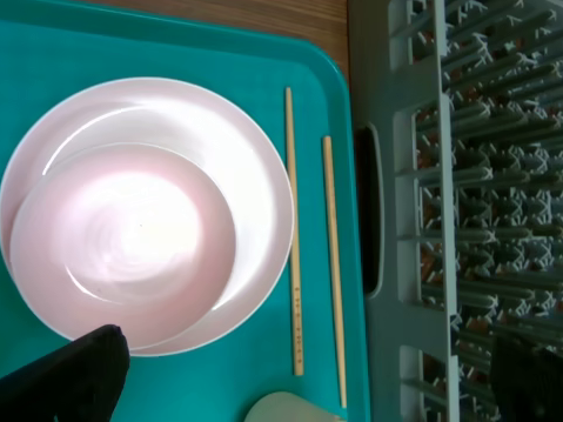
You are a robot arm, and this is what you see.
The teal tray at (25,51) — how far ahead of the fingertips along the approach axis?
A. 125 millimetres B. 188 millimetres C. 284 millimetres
B.
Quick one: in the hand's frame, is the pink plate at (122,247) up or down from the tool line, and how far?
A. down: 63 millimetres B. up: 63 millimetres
A.
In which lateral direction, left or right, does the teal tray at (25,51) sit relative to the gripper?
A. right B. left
B.
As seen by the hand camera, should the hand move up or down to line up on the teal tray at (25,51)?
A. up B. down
A.
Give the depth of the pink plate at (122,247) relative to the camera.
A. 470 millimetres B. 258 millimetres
B.
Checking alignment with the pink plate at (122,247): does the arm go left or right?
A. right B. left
B.
